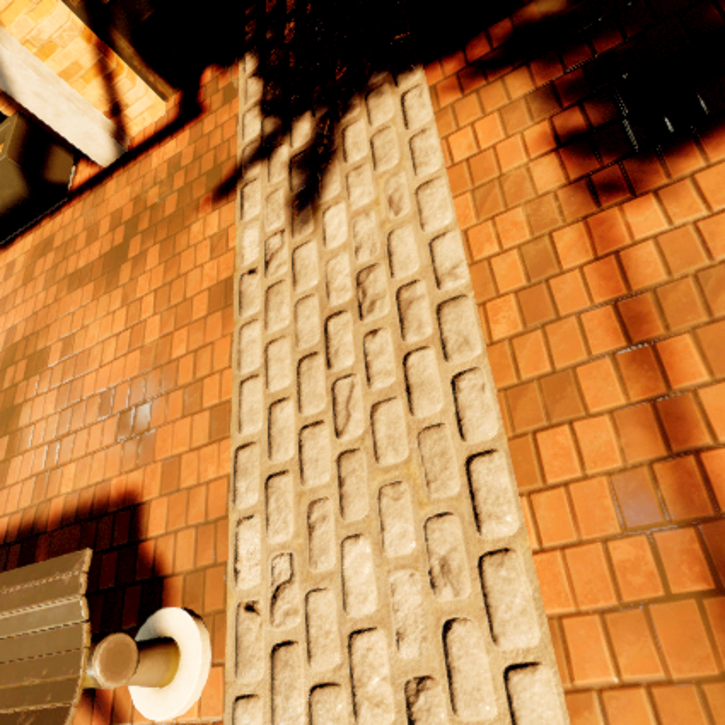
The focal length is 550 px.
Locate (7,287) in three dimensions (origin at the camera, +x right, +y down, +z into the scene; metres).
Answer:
(-2.93, -0.61, 4.67)

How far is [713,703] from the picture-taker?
4.39ft

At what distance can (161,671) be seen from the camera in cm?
212

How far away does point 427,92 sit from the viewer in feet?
9.42

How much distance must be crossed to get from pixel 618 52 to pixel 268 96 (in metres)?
2.18

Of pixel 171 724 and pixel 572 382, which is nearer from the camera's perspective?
pixel 572 382

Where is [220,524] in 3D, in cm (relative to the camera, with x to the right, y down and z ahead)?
(-63, 73, 244)

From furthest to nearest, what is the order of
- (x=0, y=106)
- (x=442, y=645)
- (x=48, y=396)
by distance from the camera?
(x=0, y=106) → (x=48, y=396) → (x=442, y=645)

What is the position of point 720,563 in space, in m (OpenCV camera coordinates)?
(1.00, 0.56, 1.45)

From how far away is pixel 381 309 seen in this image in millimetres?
2436

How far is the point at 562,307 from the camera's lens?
2.01 meters

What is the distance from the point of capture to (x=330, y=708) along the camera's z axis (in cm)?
182

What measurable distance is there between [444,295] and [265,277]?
43.1 inches

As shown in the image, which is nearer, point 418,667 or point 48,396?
point 418,667

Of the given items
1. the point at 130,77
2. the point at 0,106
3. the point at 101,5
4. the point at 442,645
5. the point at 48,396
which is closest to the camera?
the point at 442,645

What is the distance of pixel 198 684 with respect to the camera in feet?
6.94

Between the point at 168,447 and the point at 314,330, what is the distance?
3.29 feet

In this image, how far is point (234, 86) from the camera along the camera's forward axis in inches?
159

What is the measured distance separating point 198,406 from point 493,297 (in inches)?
62.8

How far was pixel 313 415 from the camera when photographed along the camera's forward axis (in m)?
2.39

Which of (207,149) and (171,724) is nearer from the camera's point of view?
(171,724)

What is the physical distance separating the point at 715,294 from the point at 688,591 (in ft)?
3.09

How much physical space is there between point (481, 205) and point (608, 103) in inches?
25.1
